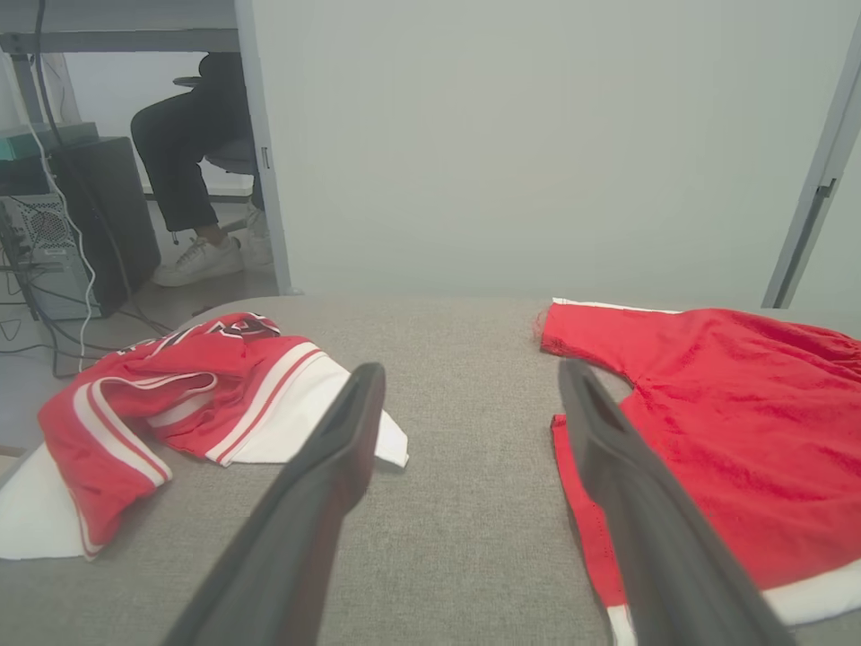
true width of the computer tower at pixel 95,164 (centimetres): 42
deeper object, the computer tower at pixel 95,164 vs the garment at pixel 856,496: computer tower
